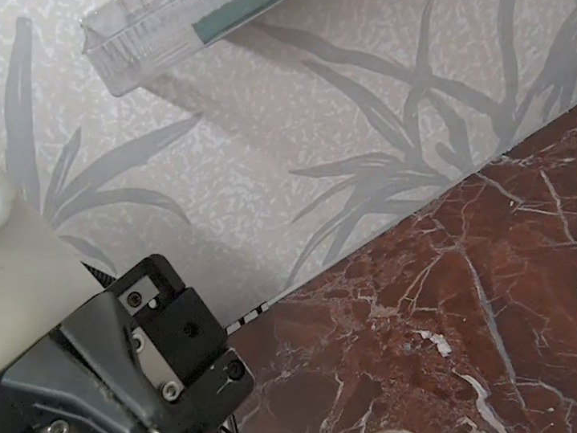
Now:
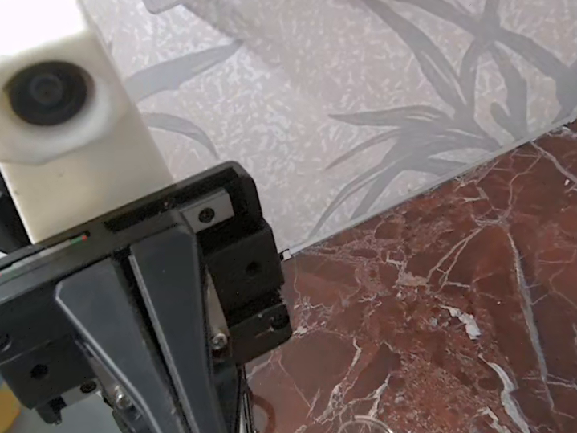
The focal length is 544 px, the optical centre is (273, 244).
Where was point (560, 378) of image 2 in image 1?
[527, 379]
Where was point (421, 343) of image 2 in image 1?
[399, 368]
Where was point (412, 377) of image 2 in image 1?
[393, 401]
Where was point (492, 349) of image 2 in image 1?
[463, 362]
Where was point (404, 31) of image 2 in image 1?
[347, 88]
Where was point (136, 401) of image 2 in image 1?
moved
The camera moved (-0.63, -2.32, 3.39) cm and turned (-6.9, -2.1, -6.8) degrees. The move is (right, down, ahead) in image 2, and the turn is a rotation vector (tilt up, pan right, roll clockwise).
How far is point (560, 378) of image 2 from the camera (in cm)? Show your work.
Same point in image 1: (527, 379)
Lens distortion: small, but non-square pixels can throw off triangulation
Estimated depth: about 45.4 cm
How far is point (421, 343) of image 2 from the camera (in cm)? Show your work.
Same point in image 1: (399, 368)
Lens distortion: small, but non-square pixels can throw off triangulation
Estimated depth: about 53.8 cm
